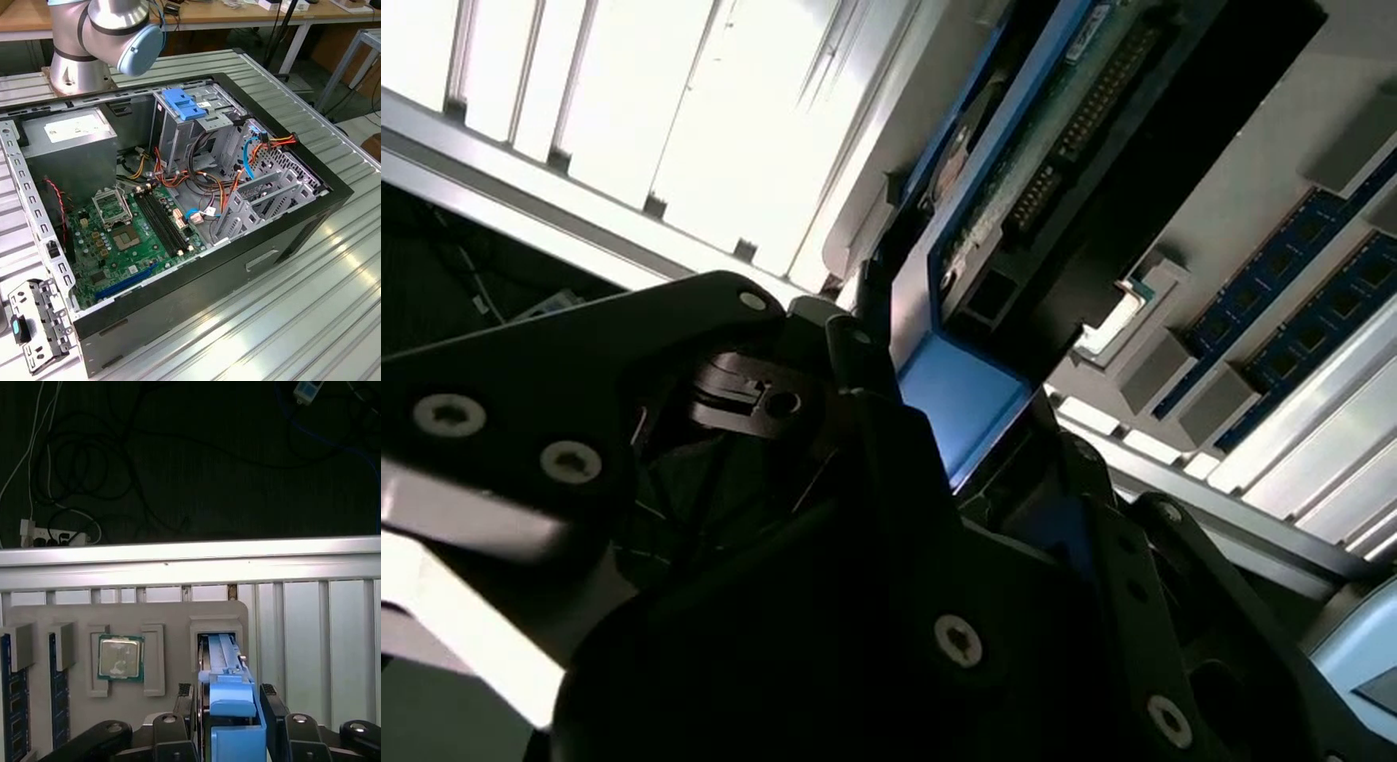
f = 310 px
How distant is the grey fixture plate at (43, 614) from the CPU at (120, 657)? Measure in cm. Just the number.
7.7
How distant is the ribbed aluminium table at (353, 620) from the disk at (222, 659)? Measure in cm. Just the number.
15.7
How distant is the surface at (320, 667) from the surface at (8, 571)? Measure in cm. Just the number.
28.6
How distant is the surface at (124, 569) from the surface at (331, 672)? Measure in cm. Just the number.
20.1
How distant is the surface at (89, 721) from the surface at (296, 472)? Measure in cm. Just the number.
103.8
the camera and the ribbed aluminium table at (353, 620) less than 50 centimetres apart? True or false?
true
